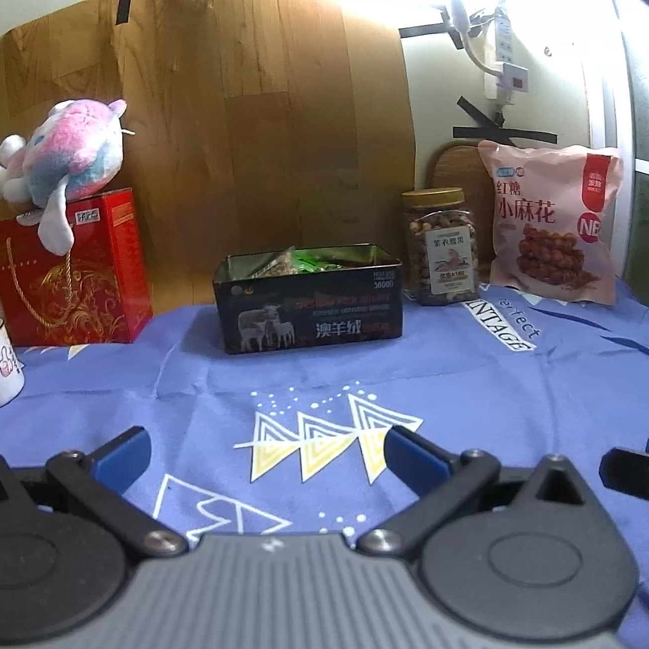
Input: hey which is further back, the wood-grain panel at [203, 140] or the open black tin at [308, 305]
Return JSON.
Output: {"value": "wood-grain panel"}
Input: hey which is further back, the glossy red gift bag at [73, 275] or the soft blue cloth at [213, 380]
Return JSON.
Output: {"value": "glossy red gift bag"}
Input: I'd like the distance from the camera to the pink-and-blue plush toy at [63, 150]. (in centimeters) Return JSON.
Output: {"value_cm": 32.9}
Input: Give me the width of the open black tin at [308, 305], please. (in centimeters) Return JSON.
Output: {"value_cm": 19.5}
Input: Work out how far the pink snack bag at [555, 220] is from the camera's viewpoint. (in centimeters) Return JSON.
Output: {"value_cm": 37.6}
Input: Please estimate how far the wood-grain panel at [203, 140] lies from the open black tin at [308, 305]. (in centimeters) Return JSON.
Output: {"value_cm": 28.2}
